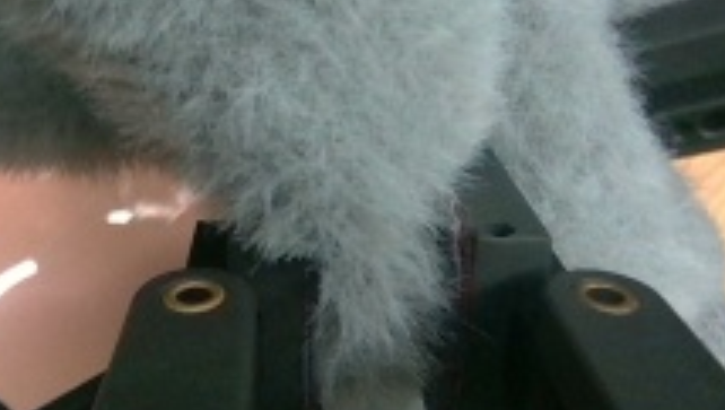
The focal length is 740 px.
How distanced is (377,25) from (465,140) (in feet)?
0.058

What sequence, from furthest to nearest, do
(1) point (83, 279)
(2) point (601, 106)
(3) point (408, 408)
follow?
(1) point (83, 279)
(2) point (601, 106)
(3) point (408, 408)

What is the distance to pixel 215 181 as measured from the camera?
83 millimetres

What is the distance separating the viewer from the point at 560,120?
10.1 cm

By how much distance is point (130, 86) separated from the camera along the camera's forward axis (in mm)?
80

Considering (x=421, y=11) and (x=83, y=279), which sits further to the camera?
(x=83, y=279)

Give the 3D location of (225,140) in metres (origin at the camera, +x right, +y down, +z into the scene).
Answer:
(-0.015, -0.007, 0.081)

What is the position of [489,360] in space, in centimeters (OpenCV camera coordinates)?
(1.4, 1.7, 8.4)

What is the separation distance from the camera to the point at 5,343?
249 mm

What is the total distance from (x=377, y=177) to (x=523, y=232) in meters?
0.017

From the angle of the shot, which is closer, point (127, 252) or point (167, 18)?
point (167, 18)

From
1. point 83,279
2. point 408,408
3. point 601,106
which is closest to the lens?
point 408,408

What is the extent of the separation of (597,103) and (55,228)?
0.719 feet

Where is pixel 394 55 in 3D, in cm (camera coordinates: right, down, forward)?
(0.4, -1.7, 8.4)

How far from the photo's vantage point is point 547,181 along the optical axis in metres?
0.099

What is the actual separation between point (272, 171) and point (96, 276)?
20.9 cm

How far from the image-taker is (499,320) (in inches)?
3.23

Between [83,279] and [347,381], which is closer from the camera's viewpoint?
[347,381]

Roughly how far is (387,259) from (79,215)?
8.70 inches

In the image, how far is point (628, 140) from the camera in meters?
0.113

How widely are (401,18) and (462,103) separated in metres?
0.013

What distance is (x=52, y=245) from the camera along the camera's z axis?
0.267 meters

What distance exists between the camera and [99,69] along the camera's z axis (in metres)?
0.080
